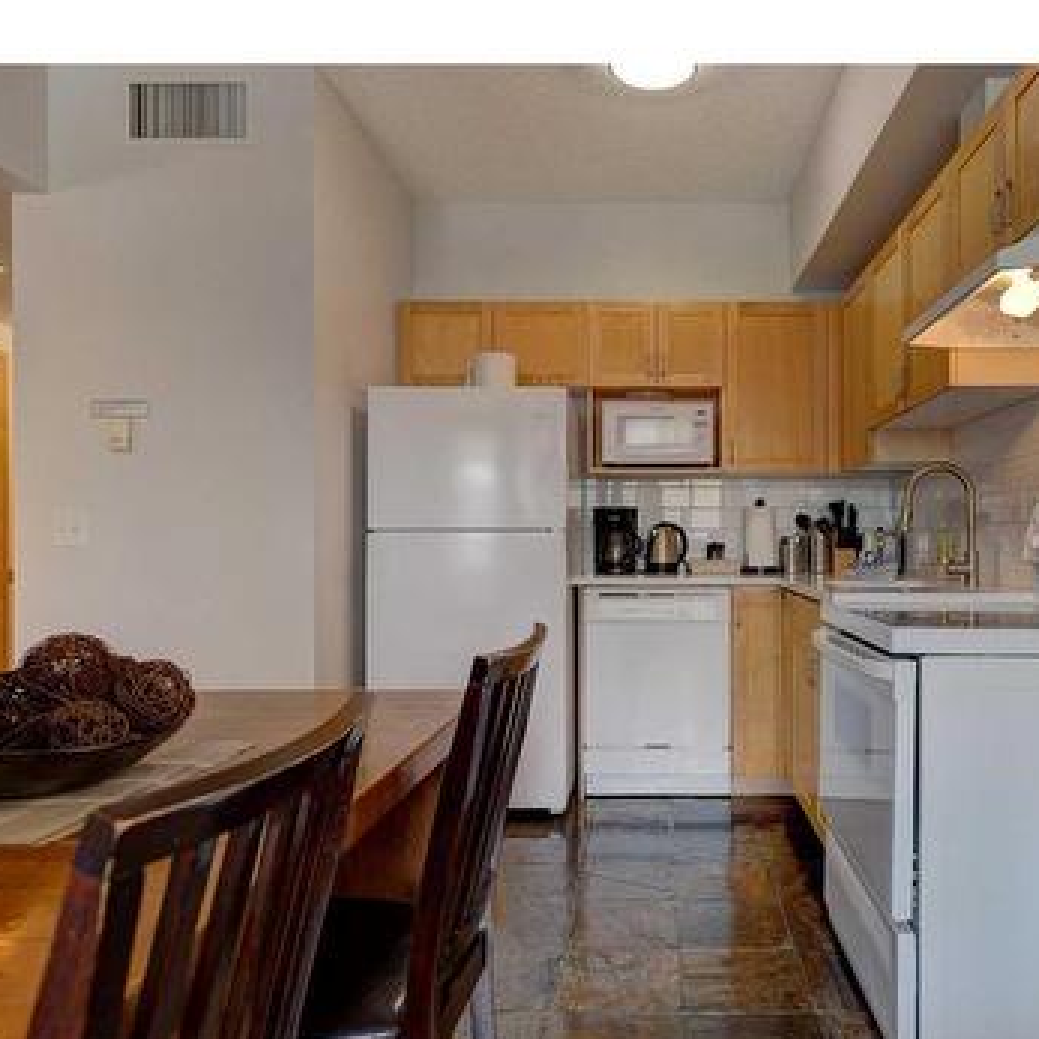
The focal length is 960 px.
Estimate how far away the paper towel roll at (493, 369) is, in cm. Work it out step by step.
Opposite edges: (469, 370), (517, 370)
True size ~ 18.6 cm
Size in the image = 517 - 469 = 48 px
Depth = focal length * true size / size in the image = 960 * 18.6 / 48 = 372.0 cm
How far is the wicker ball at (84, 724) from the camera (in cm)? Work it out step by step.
Opposite edges: (48, 725), (129, 721)
True size ~ 9.3 cm
Size in the image = sqrt((129 - 48)**2 + (725 - 721)**2) = 81 px
Depth = focal length * true size / size in the image = 960 * 9.3 / 81 = 110.2 cm
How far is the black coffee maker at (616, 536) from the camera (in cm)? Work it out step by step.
Opposite edges: (616, 506), (616, 575)
True size ~ 30.6 cm
Size in the image = 575 - 506 = 69 px
Depth = focal length * true size / size in the image = 960 * 30.6 / 69 = 425.7 cm
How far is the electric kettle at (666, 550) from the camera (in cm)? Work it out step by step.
Opposite edges: (666, 520), (666, 574)
True size ~ 23.6 cm
Size in the image = 574 - 520 = 54 px
Depth = focal length * true size / size in the image = 960 * 23.6 / 54 = 419.6 cm
